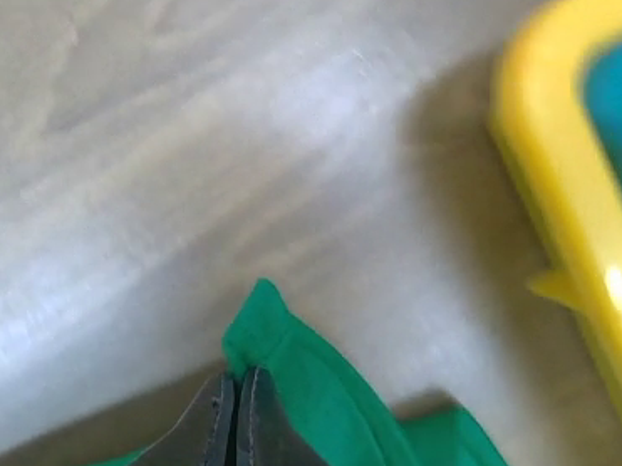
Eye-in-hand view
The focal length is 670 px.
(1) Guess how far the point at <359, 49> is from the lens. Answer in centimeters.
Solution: 18.9
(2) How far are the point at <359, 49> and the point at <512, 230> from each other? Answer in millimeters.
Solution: 67
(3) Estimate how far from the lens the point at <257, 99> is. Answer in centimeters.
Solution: 18.7
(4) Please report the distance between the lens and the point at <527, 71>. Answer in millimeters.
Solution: 132
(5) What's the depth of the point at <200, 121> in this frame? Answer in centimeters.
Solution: 18.6
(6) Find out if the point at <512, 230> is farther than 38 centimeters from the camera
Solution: No.
